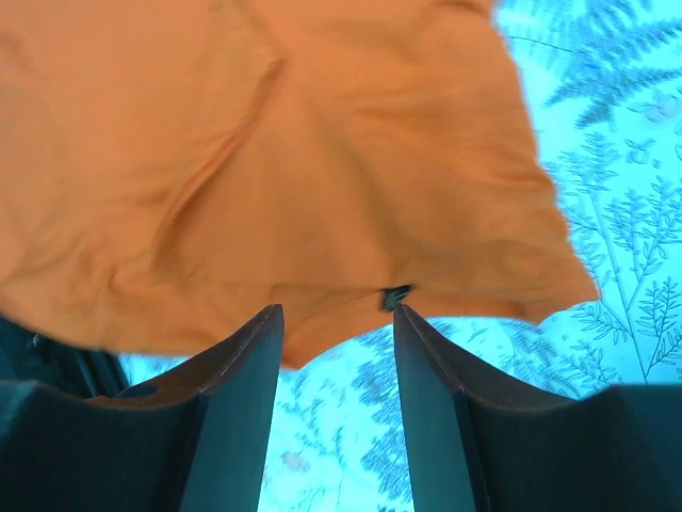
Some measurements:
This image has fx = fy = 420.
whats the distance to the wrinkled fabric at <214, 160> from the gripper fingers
12.9 cm
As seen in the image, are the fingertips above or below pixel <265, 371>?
above
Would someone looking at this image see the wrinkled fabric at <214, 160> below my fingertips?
no
